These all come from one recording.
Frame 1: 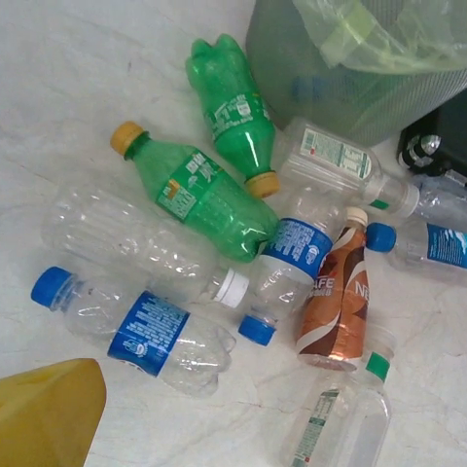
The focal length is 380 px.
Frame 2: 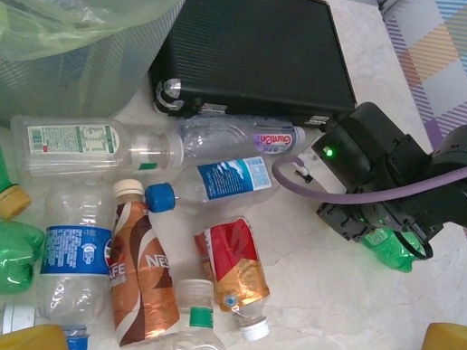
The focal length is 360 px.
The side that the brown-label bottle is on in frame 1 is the right.
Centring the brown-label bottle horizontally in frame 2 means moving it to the right.
